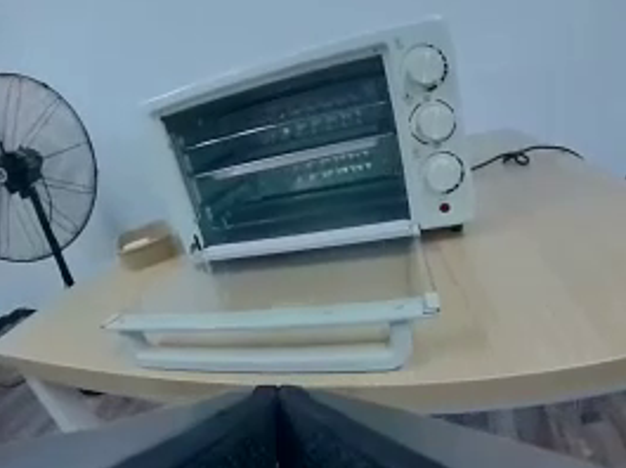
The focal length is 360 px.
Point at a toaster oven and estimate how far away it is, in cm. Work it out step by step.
Pixel: (331, 145)
Opposite edges: (296, 58), (331, 244)
Size in the image = √((331 − 296)² + (244 − 58)²) = 189 px
Actual size ≈ 24.7 cm
Distance from the camera = focal length × actual size / size in the image = 360 × 24.7 / 189 = 47.0 cm
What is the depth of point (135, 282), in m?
0.587
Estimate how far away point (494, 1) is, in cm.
96.8
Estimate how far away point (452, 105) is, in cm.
38.0
